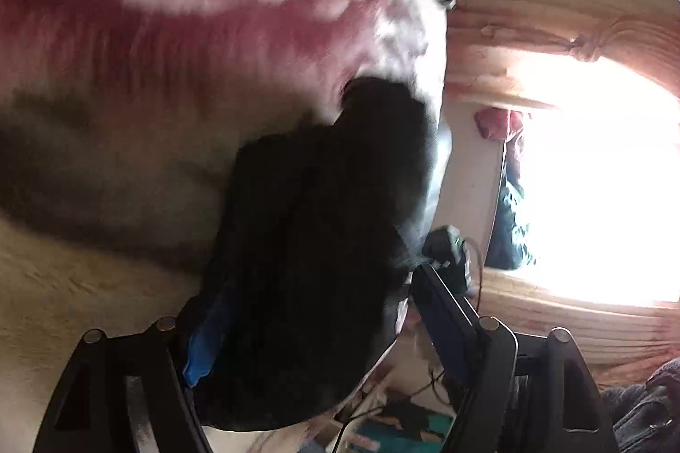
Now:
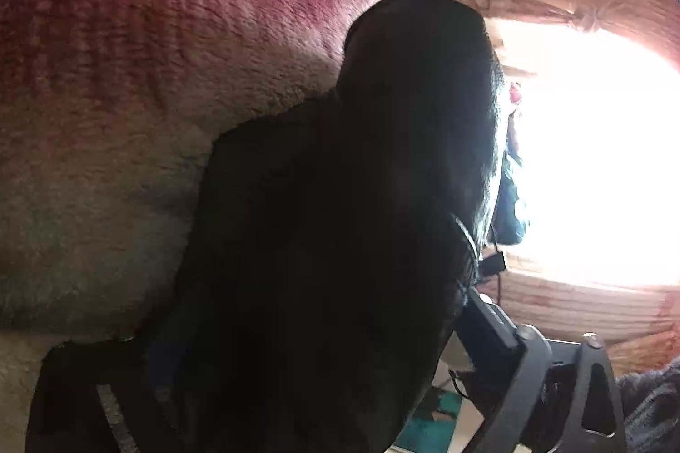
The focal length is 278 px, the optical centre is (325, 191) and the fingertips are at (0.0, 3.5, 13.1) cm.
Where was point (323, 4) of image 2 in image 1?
[318, 45]
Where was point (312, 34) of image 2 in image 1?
[309, 69]
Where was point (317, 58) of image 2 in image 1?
[312, 86]
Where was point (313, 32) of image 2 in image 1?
[310, 67]
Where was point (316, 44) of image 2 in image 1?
[311, 75]
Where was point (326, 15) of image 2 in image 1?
[321, 53]
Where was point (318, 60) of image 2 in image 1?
[312, 87]
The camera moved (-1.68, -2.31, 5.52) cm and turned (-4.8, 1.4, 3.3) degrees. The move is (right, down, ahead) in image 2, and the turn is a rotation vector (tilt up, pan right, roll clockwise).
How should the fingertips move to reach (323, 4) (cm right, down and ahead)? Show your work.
In image 1: (318, 45)
Lens distortion: too large to triangulate
Estimated depth ≈ 14.0 cm
Right of the camera ≈ -0.1 cm
Down from the camera ≈ -11.3 cm
Offset = (right, down, depth) - fingertips = (-0.1, -11.3, 14.0) - (0.0, 3.5, 13.1) = (-0.1, -14.8, 0.9) cm
Between the fingers? no
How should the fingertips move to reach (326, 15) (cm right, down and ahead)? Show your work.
In image 1: (321, 53)
Lens distortion: too large to triangulate
Estimated depth ≈ 14.4 cm
Right of the camera ≈ 0.1 cm
Down from the camera ≈ -10.7 cm
Offset = (right, down, depth) - fingertips = (0.1, -10.7, 14.4) - (0.0, 3.5, 13.1) = (0.1, -14.2, 1.3) cm
Between the fingers? no
